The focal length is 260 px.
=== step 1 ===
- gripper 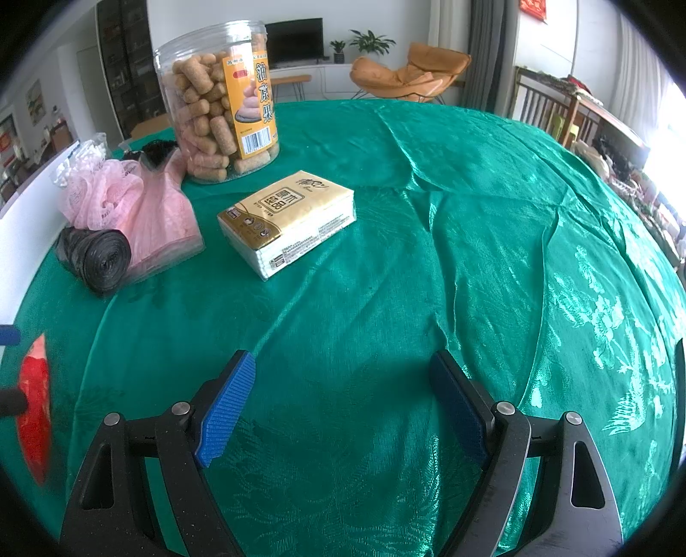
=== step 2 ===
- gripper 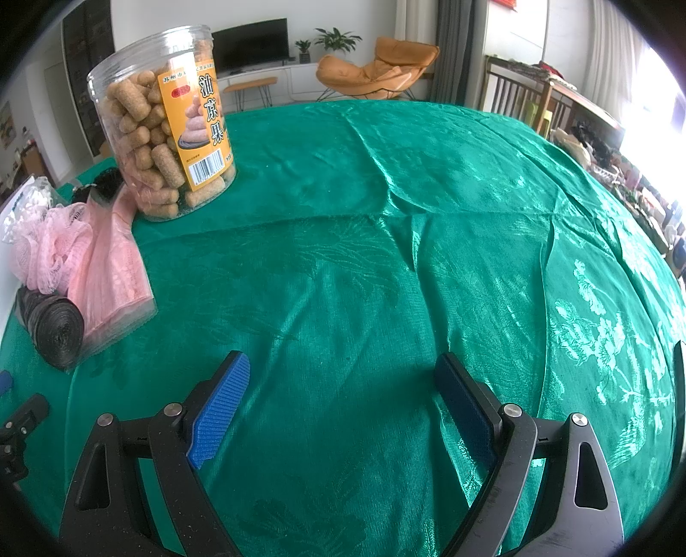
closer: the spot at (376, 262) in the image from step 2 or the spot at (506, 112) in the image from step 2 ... The spot at (376, 262) in the image from step 2.
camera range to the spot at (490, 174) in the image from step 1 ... 24.2 cm.
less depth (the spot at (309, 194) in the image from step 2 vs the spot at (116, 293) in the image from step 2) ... The spot at (116, 293) in the image from step 2.
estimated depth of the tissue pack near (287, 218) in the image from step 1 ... 15.0 cm.
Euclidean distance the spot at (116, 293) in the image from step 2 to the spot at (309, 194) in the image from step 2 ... 16.5 cm.
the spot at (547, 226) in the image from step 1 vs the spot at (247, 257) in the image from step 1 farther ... The spot at (547, 226) in the image from step 1.
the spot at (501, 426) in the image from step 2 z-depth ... 6.1 cm.
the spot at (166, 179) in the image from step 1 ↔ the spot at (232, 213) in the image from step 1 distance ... 12.3 cm.
